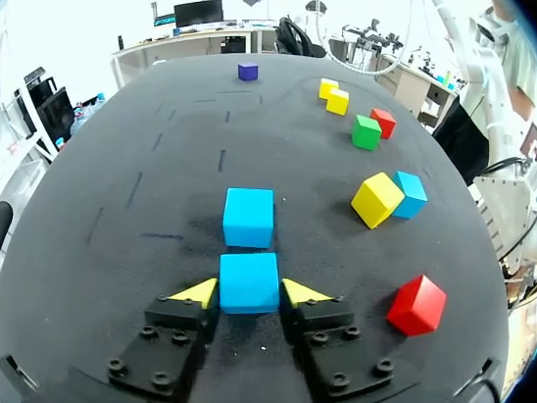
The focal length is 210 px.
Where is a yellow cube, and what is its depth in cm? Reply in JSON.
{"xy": [380, 196], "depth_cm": 13.5}
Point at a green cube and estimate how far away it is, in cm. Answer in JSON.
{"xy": [367, 130], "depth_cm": 20.1}
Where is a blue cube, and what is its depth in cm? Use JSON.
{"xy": [250, 279], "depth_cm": 10.2}
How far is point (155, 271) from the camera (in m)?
0.132
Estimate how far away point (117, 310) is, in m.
0.110
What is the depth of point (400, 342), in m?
0.092
